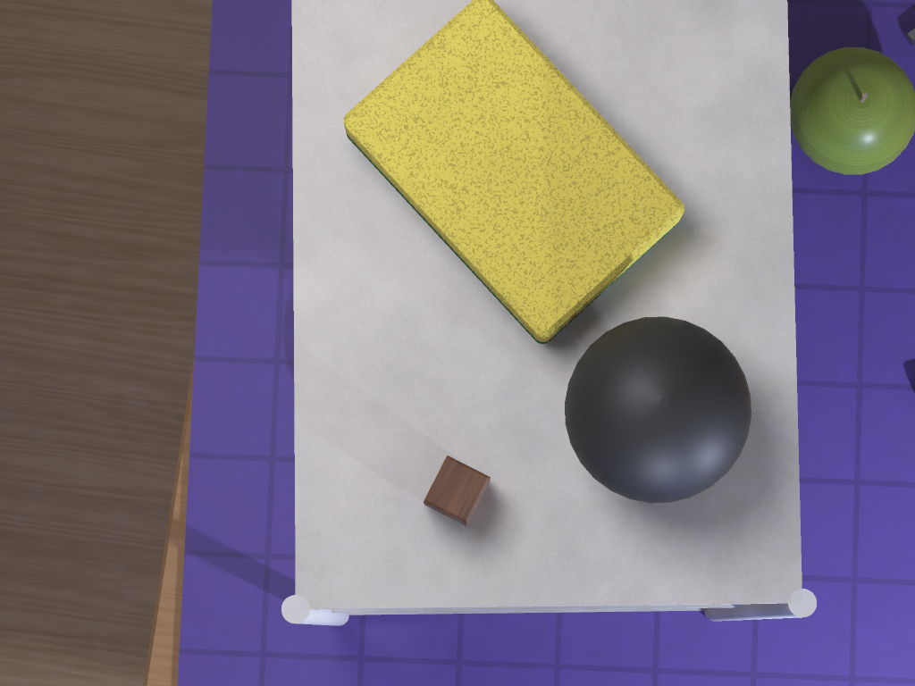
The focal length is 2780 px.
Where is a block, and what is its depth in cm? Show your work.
Pixel: (457, 490)
Edge pixels: (444, 515), (469, 466)
Size in pixels = sqrt((469 - 444)^2 + (515 - 466)^2) = 55 px
Real size ≈ 2.0 cm
Depth = focal length * real size / size in pixels = 2780 * 2.0 / 55 = 101.1 cm
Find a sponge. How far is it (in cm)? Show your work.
Pixel: (513, 169)
Edge pixels: (410, 57), (616, 279)
Size in pixels = sqrt((616 - 410)^2 + (279 - 57)^2) = 303 px
Real size ≈ 11.1 cm
Depth = focal length * real size / size in pixels = 2780 * 11.1 / 303 = 101.8 cm
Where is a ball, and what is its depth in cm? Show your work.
Pixel: (658, 409)
Edge pixels: (565, 409), (751, 409)
Size in pixels = 751 - 565 = 186 px
Real size ≈ 6.5 cm
Depth = focal length * real size / size in pixels = 2780 * 6.5 / 186 = 97.2 cm
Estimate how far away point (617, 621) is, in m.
1.374
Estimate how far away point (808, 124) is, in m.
1.353
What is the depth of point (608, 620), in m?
1.374
